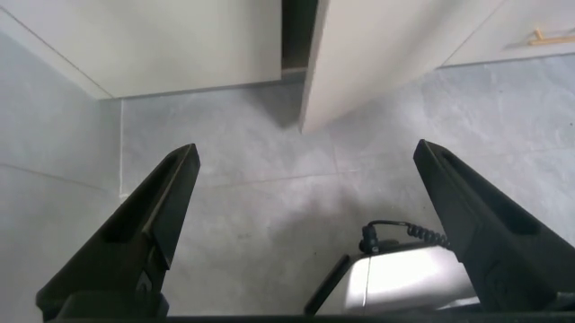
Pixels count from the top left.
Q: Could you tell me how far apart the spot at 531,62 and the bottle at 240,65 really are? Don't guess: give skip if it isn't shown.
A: skip
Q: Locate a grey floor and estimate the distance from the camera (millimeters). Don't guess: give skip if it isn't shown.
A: 269,207, 732 mm
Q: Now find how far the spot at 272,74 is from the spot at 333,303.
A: 485 mm
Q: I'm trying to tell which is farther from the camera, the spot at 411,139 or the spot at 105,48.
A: The spot at 411,139
